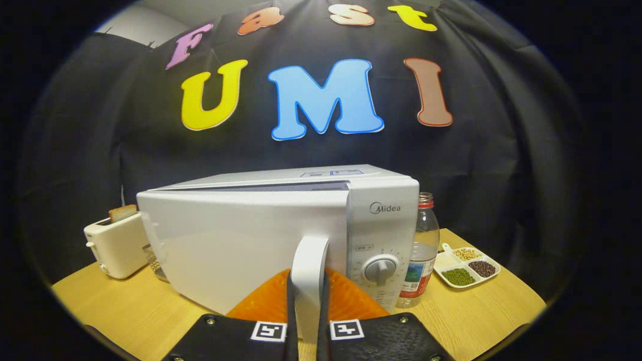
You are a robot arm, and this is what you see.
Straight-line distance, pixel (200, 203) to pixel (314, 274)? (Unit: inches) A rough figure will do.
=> About 5 in
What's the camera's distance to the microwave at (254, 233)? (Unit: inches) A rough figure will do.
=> About 6 in
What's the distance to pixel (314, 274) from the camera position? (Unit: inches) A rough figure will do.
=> About 4 in
